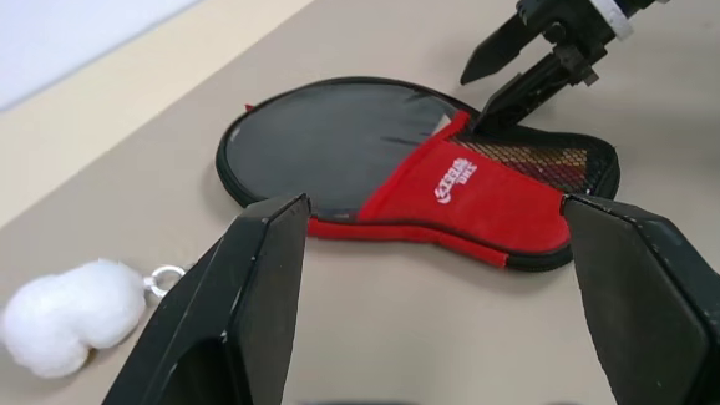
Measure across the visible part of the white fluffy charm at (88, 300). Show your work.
True size ≈ 4.5 cm
Edge pixels: (68, 270), (117, 343)
Apparent size = √((117 - 68)² + (343 - 270)²) = 88 px
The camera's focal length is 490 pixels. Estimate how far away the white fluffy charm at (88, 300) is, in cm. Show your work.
Distance = focal length · true size / apparent size = 490 · 4.5 / 88 = 25.1 cm
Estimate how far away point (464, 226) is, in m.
0.287
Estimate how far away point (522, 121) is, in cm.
38.9
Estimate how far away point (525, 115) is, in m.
0.356
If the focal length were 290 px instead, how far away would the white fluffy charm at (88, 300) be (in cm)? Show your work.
Distance = focal length · true size / apparent size = 290 · 4.5 / 88 = 14.8 cm
